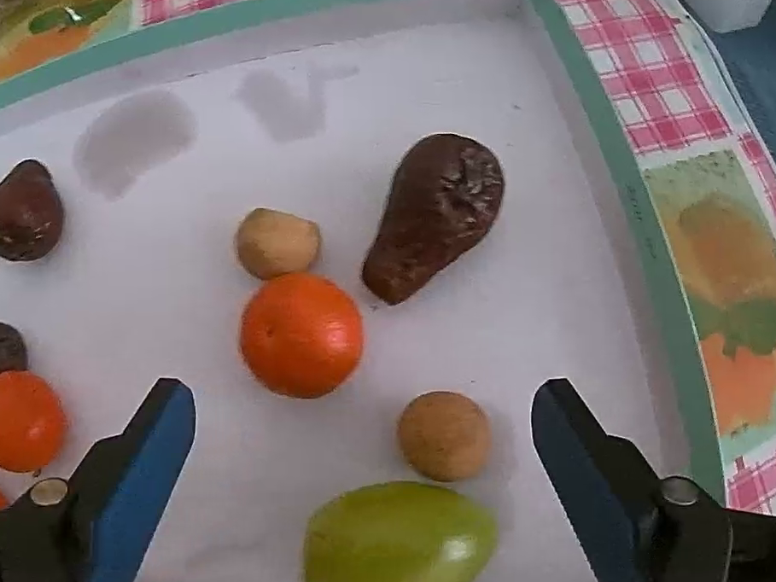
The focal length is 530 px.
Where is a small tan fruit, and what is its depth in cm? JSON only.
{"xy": [277, 244], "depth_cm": 15.5}
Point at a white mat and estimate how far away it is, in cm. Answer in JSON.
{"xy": [448, 72], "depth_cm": 19.7}
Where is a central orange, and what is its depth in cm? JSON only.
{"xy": [300, 336], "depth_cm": 13.6}
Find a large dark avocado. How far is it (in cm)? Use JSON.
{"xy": [435, 229], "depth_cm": 14.9}
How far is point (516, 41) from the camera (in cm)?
20.0
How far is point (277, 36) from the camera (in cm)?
20.2
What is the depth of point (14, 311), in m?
0.179
